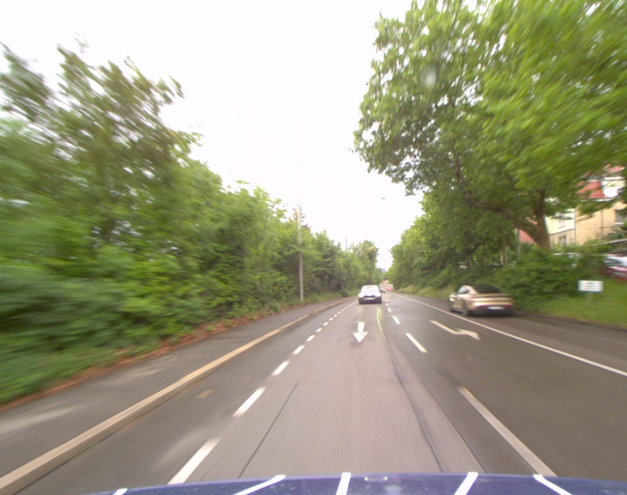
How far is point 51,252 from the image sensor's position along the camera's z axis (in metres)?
8.10

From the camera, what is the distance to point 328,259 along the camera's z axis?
121 feet

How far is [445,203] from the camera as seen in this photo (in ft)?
77.4

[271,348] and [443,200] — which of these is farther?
[443,200]

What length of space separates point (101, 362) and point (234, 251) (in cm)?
796

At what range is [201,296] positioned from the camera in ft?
40.3

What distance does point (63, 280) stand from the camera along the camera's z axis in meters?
8.14

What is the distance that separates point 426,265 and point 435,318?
1508 inches

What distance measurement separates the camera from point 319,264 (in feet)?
113

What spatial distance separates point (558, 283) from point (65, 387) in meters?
15.9

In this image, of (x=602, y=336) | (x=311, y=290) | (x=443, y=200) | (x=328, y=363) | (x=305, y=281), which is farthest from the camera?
(x=311, y=290)

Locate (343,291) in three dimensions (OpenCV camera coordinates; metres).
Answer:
(3.96, 5.46, 45.81)

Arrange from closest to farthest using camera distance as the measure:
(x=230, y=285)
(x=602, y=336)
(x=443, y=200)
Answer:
(x=602, y=336), (x=230, y=285), (x=443, y=200)

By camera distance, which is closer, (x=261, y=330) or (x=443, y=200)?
(x=261, y=330)

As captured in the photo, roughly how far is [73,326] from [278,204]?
30.1 m

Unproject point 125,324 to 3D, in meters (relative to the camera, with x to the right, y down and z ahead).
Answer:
(-3.89, 1.64, 8.14)

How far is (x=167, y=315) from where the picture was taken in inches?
384

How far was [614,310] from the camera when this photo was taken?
34.8 ft

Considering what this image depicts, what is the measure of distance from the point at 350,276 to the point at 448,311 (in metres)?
29.5

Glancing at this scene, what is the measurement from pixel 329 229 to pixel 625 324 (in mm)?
30534

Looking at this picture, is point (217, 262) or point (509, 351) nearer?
point (509, 351)

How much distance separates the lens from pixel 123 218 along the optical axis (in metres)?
9.48

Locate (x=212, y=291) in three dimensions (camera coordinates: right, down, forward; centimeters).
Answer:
(-323, 148, 1253)
